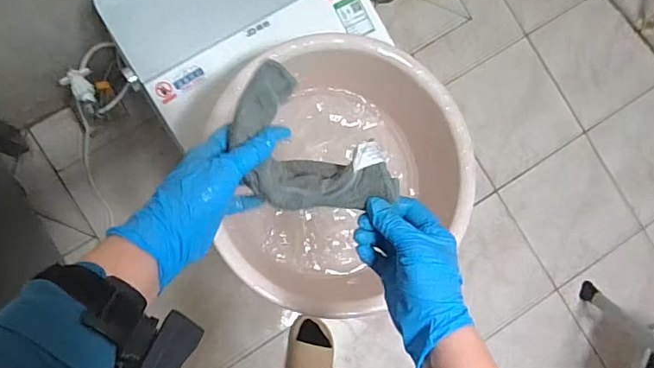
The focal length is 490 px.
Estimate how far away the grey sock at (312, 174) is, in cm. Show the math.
Edge pixels: (250, 77), (397, 200)
True span ≈ 16.3 cm
Span in the image = √((397 − 250)² + (200 − 77)²) = 192 px
Distance = focal length × true span / span in the image = 490 × 16.3 / 192 = 41.6 cm
